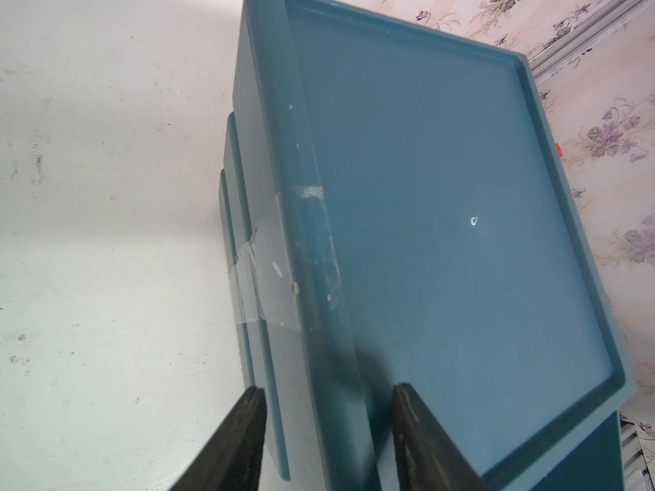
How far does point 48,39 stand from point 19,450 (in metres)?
0.34

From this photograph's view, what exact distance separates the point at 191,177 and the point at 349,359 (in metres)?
0.28

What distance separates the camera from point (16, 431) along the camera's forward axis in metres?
0.21

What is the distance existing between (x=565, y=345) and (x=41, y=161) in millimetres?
417

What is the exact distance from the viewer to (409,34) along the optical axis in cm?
14.7

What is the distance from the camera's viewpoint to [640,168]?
1.747ft

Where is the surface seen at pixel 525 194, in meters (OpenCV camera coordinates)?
(0.118, -0.028, 0.162)

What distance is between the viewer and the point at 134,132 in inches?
11.15

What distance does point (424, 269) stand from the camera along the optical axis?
0.12 m

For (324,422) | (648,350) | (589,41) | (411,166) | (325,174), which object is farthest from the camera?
(589,41)

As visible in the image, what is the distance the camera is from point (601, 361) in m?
0.16

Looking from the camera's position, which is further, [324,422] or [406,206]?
[406,206]

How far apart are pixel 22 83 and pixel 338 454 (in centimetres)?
38.7

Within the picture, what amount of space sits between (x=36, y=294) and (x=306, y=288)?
277 millimetres

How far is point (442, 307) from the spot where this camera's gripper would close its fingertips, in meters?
0.06

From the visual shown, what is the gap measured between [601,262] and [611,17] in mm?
468

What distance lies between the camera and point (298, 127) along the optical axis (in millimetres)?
95

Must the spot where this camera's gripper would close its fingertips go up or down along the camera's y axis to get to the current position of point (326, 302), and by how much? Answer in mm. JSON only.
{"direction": "up", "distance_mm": 33}

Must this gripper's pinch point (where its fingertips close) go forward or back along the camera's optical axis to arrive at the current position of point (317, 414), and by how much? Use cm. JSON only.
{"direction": "back", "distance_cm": 1.8}

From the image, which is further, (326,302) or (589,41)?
(589,41)

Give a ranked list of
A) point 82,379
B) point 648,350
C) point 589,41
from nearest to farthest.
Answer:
point 82,379 → point 648,350 → point 589,41

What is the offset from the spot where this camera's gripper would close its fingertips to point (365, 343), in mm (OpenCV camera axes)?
(13, -16, 5)

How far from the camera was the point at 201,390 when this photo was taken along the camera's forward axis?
261mm

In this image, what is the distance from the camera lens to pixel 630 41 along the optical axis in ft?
1.75

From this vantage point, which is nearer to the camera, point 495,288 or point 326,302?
point 326,302

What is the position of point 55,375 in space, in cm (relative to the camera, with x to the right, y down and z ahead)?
(-21.8, 9.8, 22.4)

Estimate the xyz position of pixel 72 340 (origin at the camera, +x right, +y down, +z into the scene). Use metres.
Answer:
(-0.213, 0.074, 0.232)
